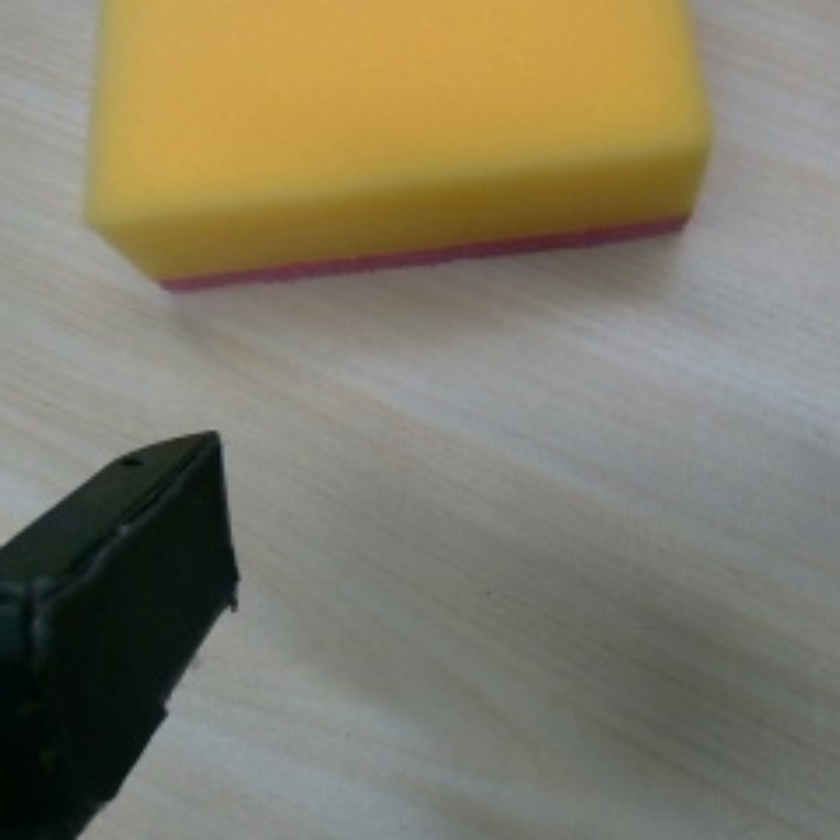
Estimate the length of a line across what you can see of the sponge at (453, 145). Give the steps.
Actual size ≈ 10.6 cm
Endpoints: (89, 145), (708, 145)
Apparent size = 708 - 89 = 619 px
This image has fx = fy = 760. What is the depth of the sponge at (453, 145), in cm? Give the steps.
Distance = focal length · actual size / apparent size = 760 · 10.6 / 619 = 13.0 cm
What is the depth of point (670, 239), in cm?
15.5
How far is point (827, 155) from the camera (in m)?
0.157
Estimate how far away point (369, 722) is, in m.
0.136
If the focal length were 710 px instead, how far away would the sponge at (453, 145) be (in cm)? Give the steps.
Distance = focal length · actual size / apparent size = 710 · 10.6 / 619 = 12.2 cm
